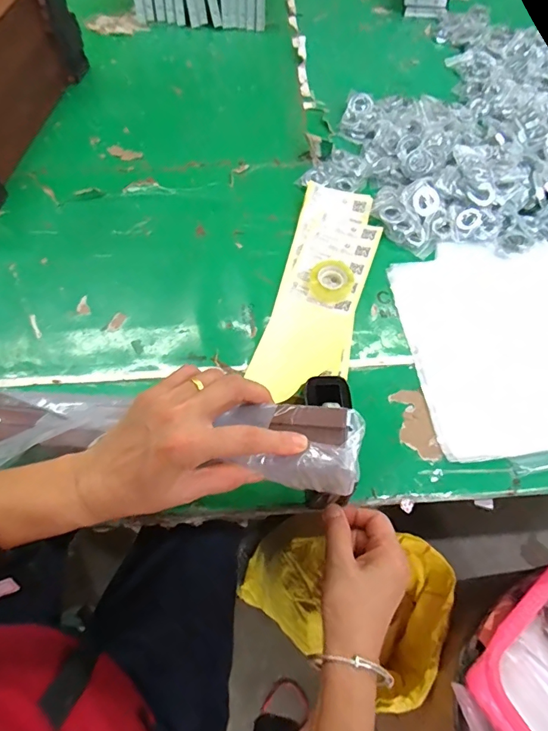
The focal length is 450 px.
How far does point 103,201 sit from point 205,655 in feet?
1.85

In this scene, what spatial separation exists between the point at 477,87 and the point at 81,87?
2.034 feet

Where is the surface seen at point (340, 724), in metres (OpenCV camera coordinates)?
(0.045, 0.247, 0.305)

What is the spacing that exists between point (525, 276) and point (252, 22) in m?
0.63

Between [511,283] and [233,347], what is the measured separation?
351mm

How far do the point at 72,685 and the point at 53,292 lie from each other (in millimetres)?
398

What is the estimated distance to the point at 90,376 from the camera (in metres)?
0.49

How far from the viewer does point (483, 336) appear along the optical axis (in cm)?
54.0

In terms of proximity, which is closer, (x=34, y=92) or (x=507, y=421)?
(x=507, y=421)

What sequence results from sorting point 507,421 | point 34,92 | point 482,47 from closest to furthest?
point 507,421
point 34,92
point 482,47

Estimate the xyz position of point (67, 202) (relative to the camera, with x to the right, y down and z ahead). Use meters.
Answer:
(-0.274, -0.214, 0.596)

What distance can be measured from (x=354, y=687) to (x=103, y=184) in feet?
2.07

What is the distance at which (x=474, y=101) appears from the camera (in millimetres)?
718

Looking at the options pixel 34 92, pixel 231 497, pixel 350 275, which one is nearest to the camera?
pixel 231 497

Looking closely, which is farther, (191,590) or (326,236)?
(326,236)

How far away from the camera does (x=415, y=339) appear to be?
52.9 centimetres

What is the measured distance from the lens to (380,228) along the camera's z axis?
59.8cm

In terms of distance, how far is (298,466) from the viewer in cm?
32.6

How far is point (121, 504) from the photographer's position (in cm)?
30.6

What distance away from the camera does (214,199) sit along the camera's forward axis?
61.4 cm

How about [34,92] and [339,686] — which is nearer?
[339,686]

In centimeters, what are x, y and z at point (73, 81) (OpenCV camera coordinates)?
(-31.5, -44.3, 71.1)

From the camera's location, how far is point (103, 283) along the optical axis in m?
0.54
